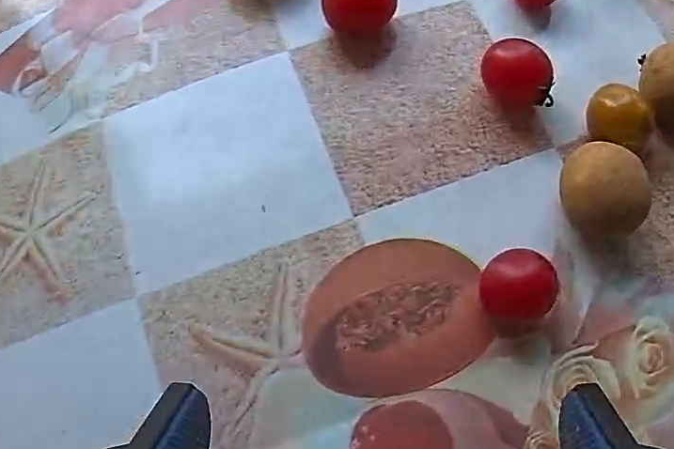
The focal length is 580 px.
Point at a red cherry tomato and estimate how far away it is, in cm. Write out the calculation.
Pixel: (359, 1)
Edge pixels: (321, 4), (397, 4)
Size in the image = 397 - 321 = 76 px
True size ≈ 2.4 cm
Distance = focal length * true size / size in the image = 580 * 2.4 / 76 = 18.3 cm
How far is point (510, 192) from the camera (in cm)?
16.6
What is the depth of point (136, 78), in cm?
17.7
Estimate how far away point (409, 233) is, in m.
0.161
